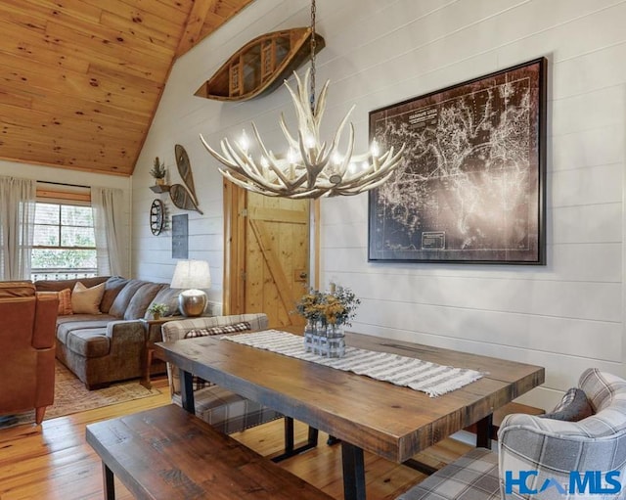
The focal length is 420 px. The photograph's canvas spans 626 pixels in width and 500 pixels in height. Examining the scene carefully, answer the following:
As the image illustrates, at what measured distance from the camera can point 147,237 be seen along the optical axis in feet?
19.6

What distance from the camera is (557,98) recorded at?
2.10 meters

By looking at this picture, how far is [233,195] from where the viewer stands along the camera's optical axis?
4.24 m

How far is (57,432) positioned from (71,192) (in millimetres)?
4205

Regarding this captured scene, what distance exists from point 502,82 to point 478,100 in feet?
0.48

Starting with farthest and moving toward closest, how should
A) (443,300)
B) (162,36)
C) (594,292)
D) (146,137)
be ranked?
(146,137), (162,36), (443,300), (594,292)

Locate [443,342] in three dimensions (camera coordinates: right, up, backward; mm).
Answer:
(799, -569, -2545)

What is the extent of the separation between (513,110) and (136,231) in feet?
18.4

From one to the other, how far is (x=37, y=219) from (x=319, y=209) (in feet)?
15.0

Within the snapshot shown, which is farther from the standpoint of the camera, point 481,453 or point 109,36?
point 109,36

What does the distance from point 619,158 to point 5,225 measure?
6.44 m

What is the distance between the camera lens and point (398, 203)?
278 cm

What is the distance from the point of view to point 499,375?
5.65 ft

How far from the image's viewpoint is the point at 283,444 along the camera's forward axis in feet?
9.08

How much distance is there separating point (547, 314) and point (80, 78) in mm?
5494

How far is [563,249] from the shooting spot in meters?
2.06

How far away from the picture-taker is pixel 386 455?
1.17 metres

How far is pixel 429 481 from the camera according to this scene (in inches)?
57.6

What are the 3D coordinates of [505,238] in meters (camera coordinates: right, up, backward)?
(1.03, 0.06, -2.24)

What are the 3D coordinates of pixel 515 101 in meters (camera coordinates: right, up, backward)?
(1.08, 0.79, -2.21)

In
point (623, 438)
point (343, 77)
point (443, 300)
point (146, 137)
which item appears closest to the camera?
point (623, 438)

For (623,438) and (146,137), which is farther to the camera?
(146,137)

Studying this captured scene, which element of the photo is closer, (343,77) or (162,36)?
(343,77)
